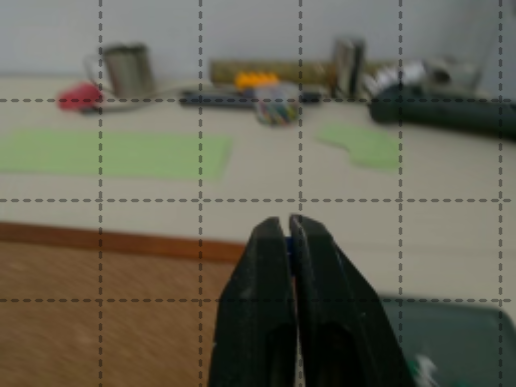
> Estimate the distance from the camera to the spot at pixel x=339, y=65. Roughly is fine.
491 mm
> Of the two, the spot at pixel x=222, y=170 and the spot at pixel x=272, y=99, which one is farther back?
the spot at pixel x=272, y=99
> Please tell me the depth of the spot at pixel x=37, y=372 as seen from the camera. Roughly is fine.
164 mm
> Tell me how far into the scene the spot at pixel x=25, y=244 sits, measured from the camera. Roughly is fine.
239 mm
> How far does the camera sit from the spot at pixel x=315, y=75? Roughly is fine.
547 mm
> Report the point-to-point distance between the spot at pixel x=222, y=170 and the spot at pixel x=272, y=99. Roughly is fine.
134 mm
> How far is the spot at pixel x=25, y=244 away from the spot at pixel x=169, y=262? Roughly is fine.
117 mm
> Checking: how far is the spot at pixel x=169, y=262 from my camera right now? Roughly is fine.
221 mm
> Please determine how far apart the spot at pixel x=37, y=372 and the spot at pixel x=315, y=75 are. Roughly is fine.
531 mm
